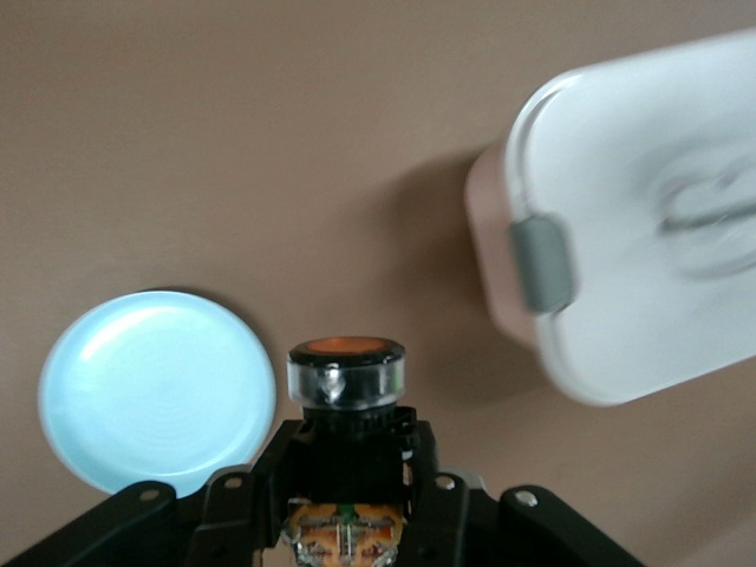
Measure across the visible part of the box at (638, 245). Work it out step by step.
Real span ≈ 23.6 cm
Edge pixels: (598, 64), (670, 385)
Apparent span = √((670 - 598)² + (385 - 64)²) = 329 px
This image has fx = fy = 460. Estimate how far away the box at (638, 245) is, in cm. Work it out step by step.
Depth = focal length · real span / apparent span = 460 · 23.6 / 329 = 33.0 cm
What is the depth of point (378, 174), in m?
0.430
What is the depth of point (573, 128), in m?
0.299
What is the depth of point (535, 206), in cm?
30.0
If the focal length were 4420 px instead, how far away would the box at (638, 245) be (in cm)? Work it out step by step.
Depth = focal length · real span / apparent span = 4420 · 23.6 / 329 = 317.1 cm
